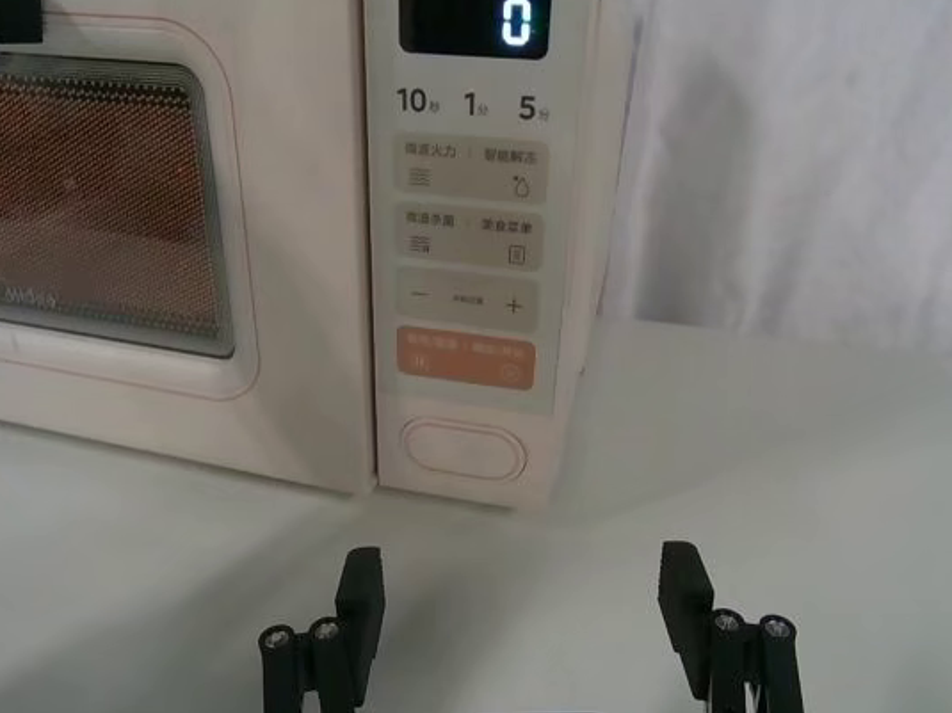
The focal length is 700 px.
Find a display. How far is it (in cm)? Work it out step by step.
Location: (447, 16)
Edge pixels: (400, 16), (549, 21)
Size in pixels = √((549 − 400)² + (21 − 16)²) = 149 px
Real size ≈ 5.2 cm
Distance = focal length × real size ÷ size in pixels = 700 × 5.2 ÷ 149 = 24.4 cm
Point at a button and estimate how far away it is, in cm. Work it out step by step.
Location: (459, 448)
Edge pixels: (403, 440), (524, 458)
Size in pixels = √((524 − 403)² + (458 − 440)²) = 122 px
Real size ≈ 5.6 cm
Distance = focal length × real size ÷ size in pixels = 700 × 5.6 ÷ 122 = 32.1 cm
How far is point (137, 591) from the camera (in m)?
0.29
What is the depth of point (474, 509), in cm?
34.2
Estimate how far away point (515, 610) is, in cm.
28.7
